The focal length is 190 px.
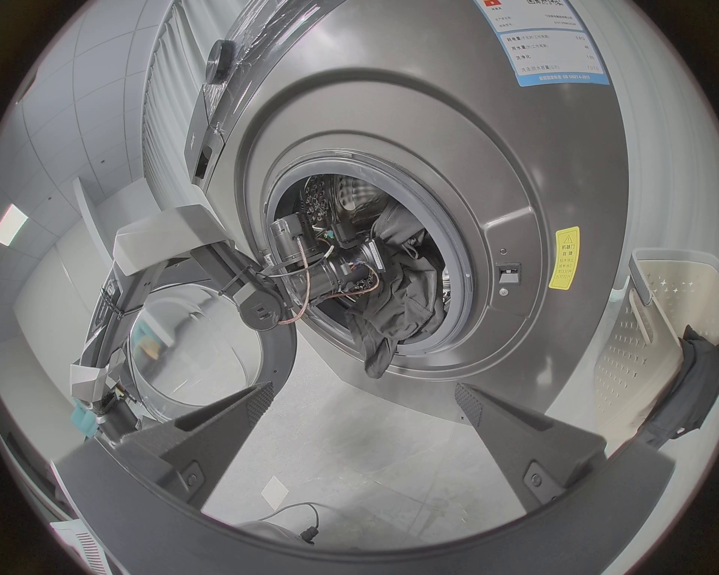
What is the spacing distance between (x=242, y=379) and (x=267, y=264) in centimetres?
27.6

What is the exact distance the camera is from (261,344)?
15.03 inches

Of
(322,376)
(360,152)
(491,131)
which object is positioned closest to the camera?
(491,131)

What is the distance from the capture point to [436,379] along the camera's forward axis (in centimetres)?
31.0

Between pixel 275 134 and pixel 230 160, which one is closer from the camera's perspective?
pixel 275 134

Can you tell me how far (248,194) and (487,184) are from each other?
1.052 ft

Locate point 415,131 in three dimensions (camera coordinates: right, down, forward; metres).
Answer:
(0.040, -0.112, 0.115)

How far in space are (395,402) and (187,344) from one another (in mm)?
559

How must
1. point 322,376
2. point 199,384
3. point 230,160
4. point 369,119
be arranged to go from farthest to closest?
1. point 322,376
2. point 199,384
3. point 230,160
4. point 369,119

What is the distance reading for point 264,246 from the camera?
352 millimetres

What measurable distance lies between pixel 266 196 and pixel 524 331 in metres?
0.363

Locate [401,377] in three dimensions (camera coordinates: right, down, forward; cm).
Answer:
(8.6, 19.1, 37.8)

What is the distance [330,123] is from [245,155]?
6.00 inches

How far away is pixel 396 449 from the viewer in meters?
0.423

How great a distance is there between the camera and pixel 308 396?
688mm

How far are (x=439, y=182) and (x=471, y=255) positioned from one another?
0.069 metres

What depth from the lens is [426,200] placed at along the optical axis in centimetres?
14.5

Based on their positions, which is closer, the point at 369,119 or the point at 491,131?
the point at 491,131

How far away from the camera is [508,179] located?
102mm

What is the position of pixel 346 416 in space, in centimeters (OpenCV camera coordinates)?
(-4.4, 42.8, 56.5)

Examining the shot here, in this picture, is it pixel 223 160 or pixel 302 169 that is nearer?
pixel 302 169

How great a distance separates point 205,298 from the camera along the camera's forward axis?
29.7 cm

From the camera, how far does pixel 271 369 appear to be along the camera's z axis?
1.328 ft
